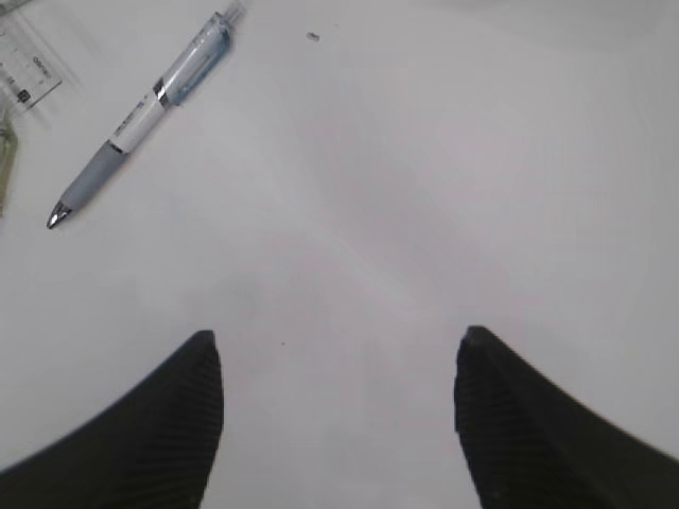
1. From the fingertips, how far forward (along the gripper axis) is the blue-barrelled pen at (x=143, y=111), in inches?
About 6.5 in along the axis.
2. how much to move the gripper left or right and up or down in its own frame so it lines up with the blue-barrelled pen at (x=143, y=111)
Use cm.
The sideways and vertical offset from the gripper's axis to the blue-barrelled pen at (x=143, y=111) is 9.3 cm left and 2.1 cm up.
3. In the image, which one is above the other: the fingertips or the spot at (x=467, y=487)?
The fingertips appear above the spot at (x=467, y=487) in the image.
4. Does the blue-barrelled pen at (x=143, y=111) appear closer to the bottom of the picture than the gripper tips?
No.
